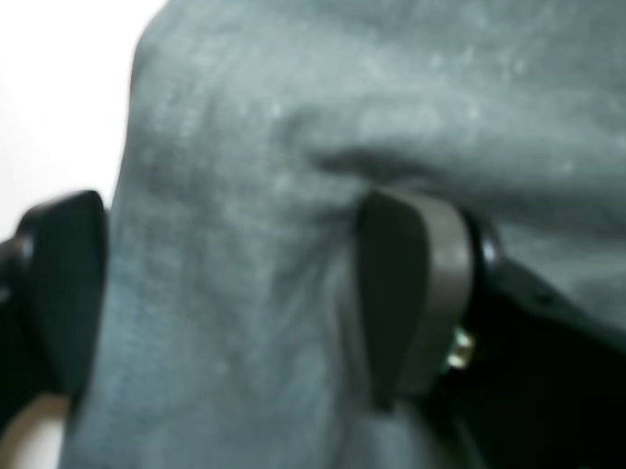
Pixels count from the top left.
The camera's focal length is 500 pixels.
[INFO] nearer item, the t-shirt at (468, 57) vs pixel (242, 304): Pixel (242, 304).
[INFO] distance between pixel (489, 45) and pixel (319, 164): 2.0 inches.
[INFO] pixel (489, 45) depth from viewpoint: 4.9 inches.
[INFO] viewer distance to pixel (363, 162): 4.4 inches.
